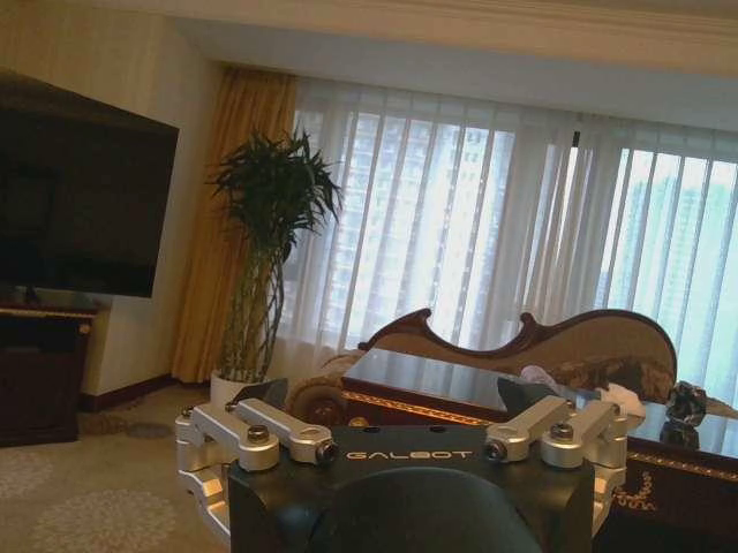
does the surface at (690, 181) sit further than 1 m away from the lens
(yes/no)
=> Yes
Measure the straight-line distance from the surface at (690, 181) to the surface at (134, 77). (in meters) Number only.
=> 3.40
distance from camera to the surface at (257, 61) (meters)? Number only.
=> 2.87
